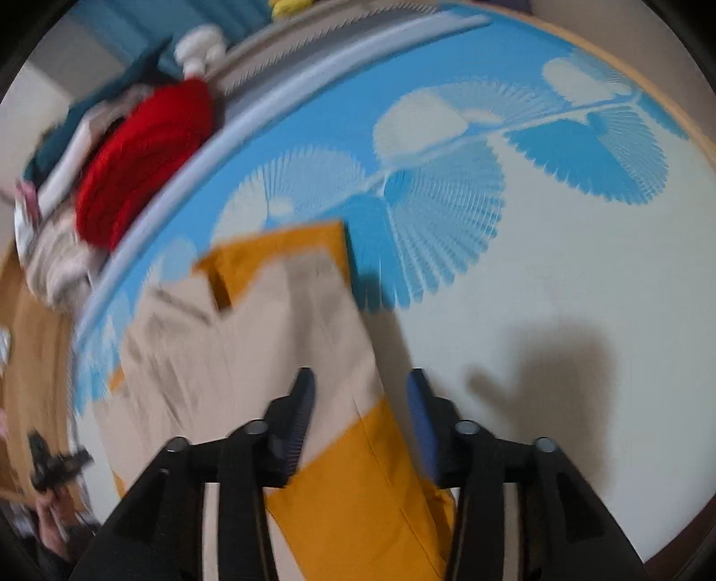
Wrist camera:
> Is the distance from the camera to pixel (252, 108) greater than the distance to pixel (517, 181)? (Y/N)
Y.
> Which is at a greater distance from the camera, pixel (451, 325) or pixel (233, 138)?
pixel (233, 138)
> Which is the more distant of pixel (492, 405) and pixel (306, 174)?
pixel (306, 174)
> Give an estimate of the distance between pixel (306, 174) and pixel (233, 138). In centimetres, please. Digits only.
32.6
> Can you tell how far pixel (448, 435) is from the camera? In centimetres, please. Digits only.
7.6
